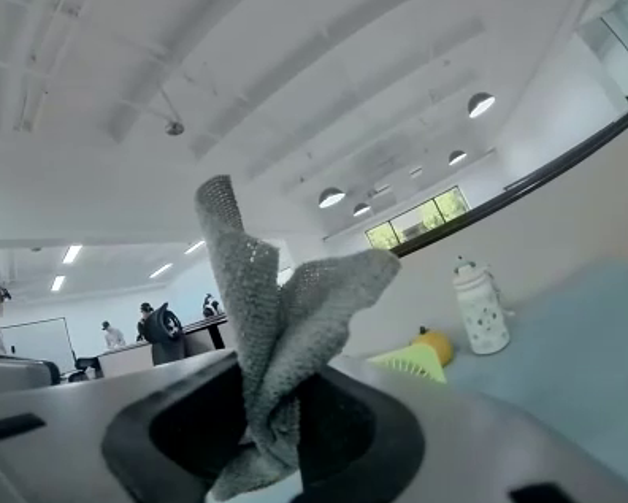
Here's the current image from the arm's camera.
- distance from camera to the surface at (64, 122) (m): 1.5
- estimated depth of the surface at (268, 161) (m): 4.3
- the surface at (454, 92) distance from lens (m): 4.2
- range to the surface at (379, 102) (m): 3.9
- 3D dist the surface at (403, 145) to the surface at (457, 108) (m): 1.5
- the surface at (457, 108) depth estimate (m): 4.6
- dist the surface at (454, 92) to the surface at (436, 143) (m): 1.3
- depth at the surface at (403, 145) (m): 5.4
